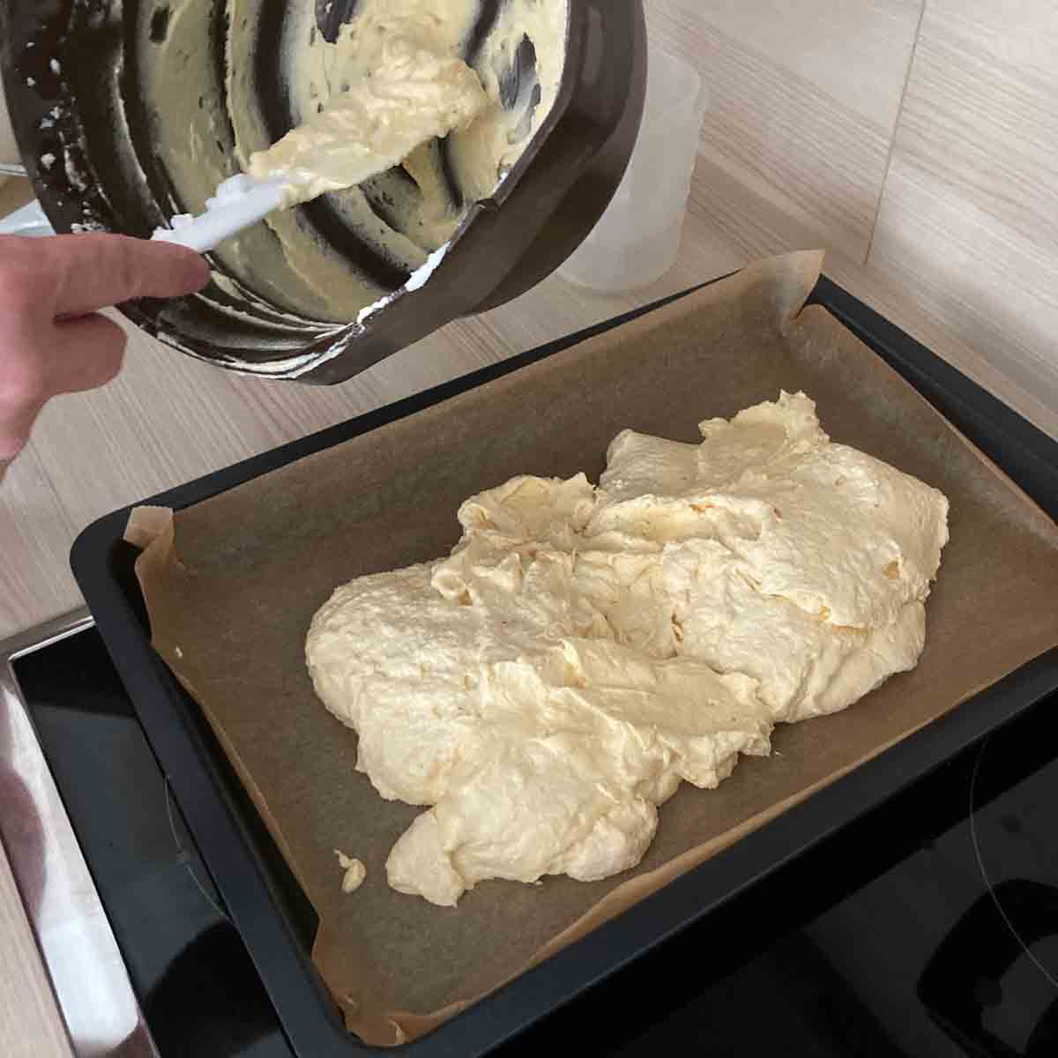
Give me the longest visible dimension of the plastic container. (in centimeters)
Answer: 13.7
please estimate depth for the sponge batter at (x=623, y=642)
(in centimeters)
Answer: 79.1
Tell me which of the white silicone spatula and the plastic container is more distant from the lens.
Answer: plastic container
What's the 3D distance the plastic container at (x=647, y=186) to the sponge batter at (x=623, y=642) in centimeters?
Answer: 28.8
